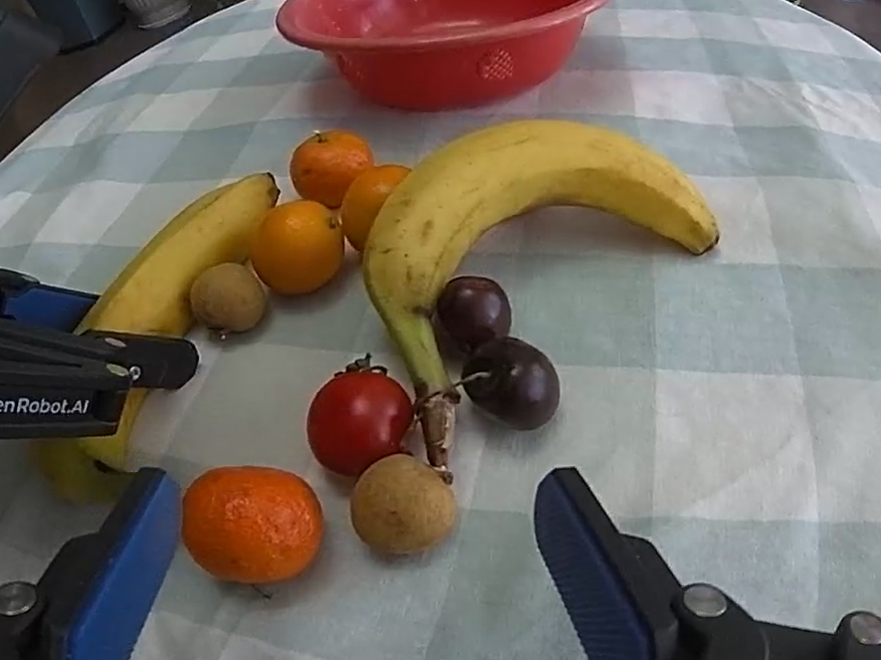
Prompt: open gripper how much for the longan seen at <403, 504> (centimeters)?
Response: 2.8 cm

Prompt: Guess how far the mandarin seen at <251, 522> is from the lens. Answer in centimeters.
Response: 14.7 cm

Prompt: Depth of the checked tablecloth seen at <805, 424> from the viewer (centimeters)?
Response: 15.3 cm

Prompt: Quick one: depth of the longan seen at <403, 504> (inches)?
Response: 6.0 in

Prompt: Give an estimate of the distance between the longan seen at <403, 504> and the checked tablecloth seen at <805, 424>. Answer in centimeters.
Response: 13.0 cm

